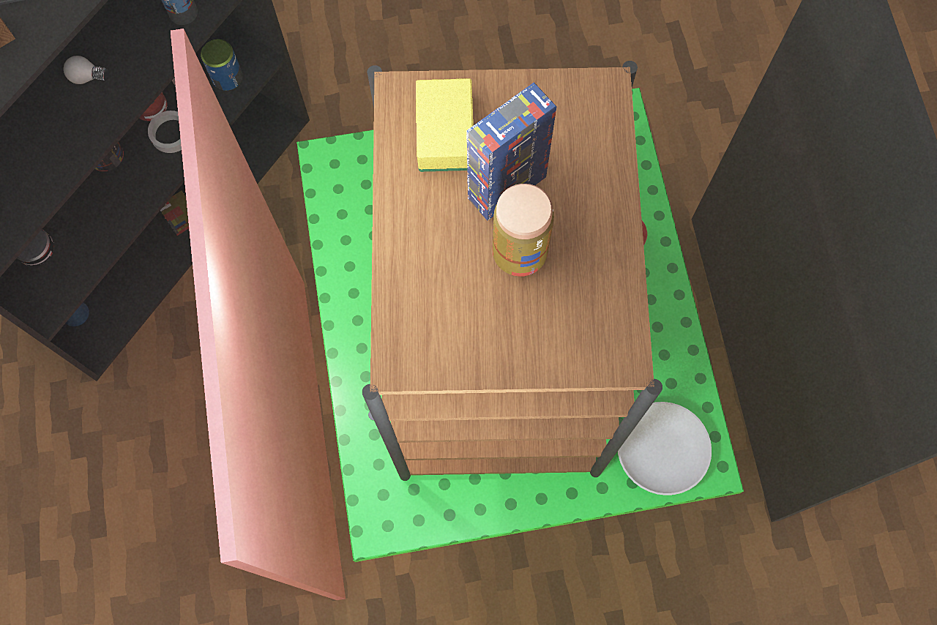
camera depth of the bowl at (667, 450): 1.70 m
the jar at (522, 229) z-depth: 1.06 m
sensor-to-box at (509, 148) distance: 1.06 m
